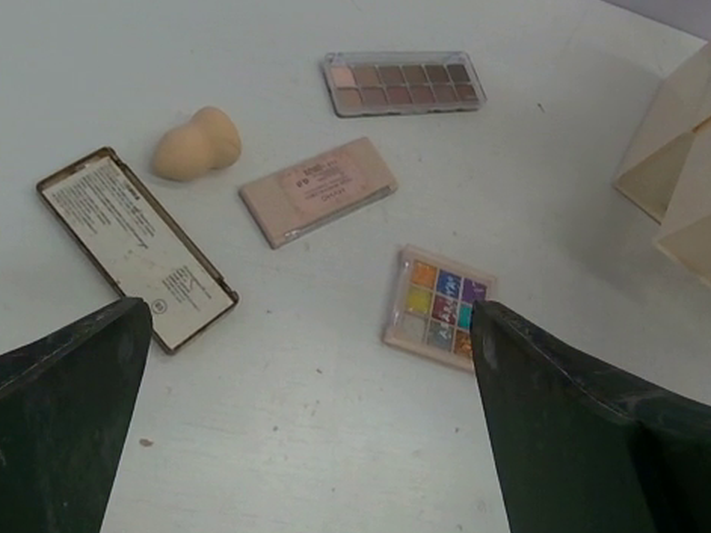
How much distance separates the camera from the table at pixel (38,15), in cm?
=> 38.5
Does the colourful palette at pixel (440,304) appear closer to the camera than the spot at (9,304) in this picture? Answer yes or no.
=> No.
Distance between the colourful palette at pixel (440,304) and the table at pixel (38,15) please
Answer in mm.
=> 335
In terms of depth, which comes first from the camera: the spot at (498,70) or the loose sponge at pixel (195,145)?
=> loose sponge at pixel (195,145)
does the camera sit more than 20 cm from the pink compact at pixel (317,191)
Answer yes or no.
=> Yes.
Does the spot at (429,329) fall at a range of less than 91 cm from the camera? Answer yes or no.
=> Yes.
